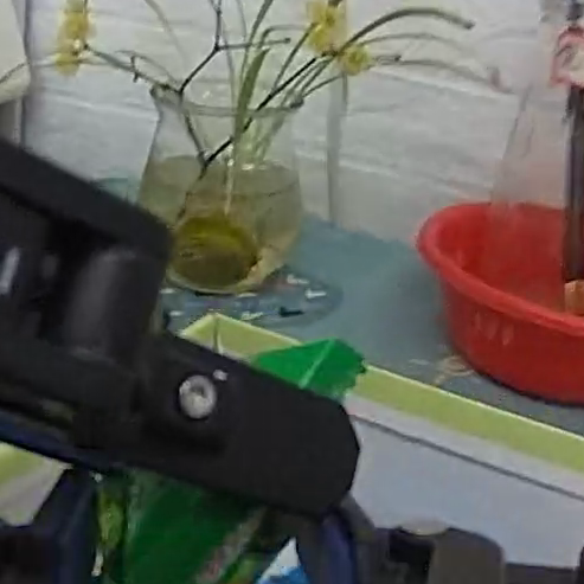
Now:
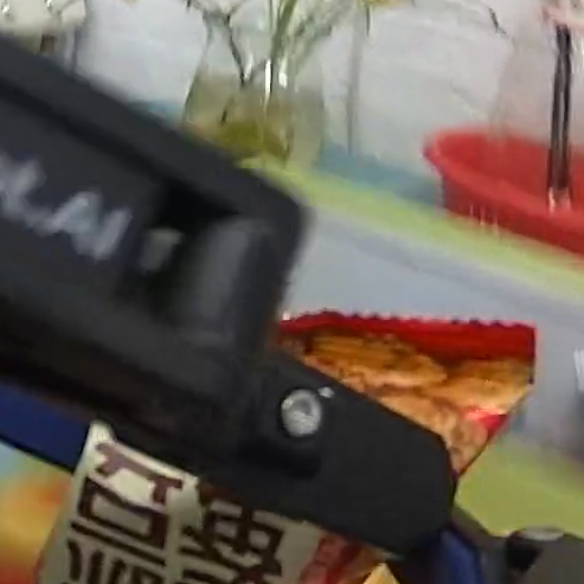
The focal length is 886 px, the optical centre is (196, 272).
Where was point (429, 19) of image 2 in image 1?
[419, 76]
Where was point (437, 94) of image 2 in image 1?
[430, 158]
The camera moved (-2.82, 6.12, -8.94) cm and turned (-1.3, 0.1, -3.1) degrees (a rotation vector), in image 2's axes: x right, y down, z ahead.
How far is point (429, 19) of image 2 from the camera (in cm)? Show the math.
Same point in image 1: (419, 76)
Lens distortion: too large to triangulate
Depth ≈ 68.8 cm
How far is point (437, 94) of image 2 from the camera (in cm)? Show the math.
Same point in image 1: (430, 158)
Lens distortion: too large to triangulate
Depth ≈ 70.5 cm
